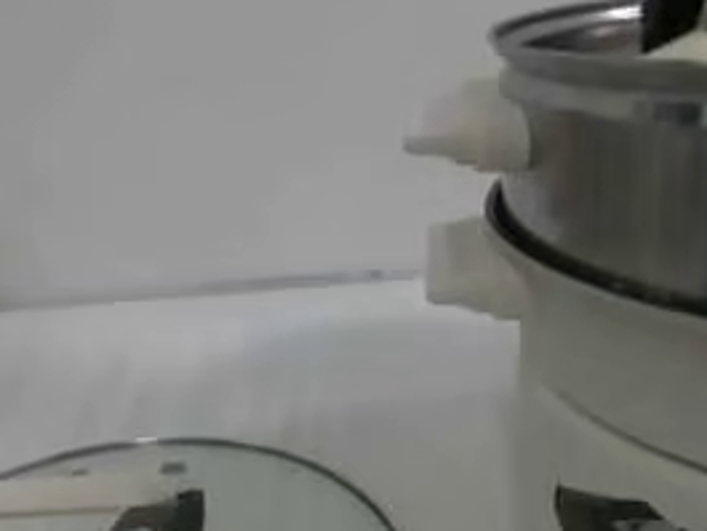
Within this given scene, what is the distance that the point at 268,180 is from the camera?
0.693 m

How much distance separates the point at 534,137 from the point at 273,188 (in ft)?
1.336

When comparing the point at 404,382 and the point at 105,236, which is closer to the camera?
the point at 404,382

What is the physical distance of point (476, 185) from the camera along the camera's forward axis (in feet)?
2.270

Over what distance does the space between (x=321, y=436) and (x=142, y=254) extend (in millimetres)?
288

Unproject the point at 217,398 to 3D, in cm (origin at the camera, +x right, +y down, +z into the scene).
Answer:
(-8.5, 8.4, 54.4)

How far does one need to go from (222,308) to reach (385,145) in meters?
0.179

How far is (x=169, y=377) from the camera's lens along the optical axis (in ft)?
1.894

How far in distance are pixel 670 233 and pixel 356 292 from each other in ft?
1.458

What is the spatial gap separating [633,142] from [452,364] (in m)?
0.322

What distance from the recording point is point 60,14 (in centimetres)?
65.4

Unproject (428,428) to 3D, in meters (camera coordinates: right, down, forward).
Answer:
(0.042, 0.092, 0.494)

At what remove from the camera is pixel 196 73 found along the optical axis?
667 mm

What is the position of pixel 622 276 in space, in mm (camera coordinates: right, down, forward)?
(85, 4, 280)

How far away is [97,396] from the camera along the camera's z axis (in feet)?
1.841

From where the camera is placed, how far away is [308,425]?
50.8cm

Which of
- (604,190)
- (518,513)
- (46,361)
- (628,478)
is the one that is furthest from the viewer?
(46,361)

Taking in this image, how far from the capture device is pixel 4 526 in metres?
0.337

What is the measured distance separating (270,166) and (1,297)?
10.01 inches

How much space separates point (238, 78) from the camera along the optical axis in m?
0.668

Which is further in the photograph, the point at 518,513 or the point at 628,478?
the point at 518,513

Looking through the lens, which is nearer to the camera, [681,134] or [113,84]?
[681,134]

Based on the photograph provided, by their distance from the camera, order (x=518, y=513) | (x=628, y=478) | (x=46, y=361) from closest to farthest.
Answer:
(x=628, y=478) → (x=518, y=513) → (x=46, y=361)
